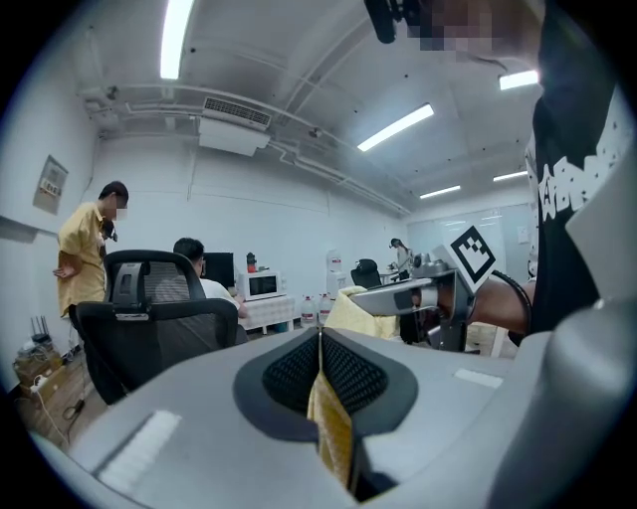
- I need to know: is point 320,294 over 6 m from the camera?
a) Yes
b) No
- b
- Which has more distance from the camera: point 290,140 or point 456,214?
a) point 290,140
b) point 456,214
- b
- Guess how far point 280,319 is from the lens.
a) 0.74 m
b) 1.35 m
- b
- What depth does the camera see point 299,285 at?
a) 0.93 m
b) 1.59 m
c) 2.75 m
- c
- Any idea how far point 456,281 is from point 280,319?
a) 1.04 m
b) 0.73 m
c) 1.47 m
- c
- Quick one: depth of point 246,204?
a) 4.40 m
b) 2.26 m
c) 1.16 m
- b
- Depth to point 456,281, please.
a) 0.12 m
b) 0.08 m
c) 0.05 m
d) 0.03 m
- a
